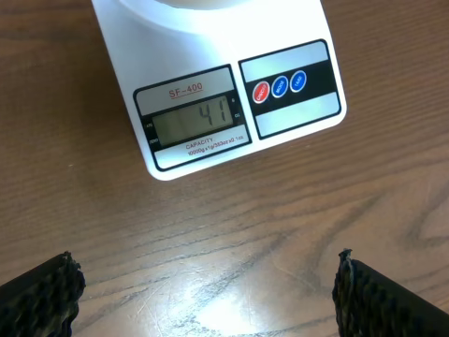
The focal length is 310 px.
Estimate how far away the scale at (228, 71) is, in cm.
21.6
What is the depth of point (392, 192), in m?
0.246
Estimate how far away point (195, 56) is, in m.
0.198
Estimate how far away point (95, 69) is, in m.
0.209
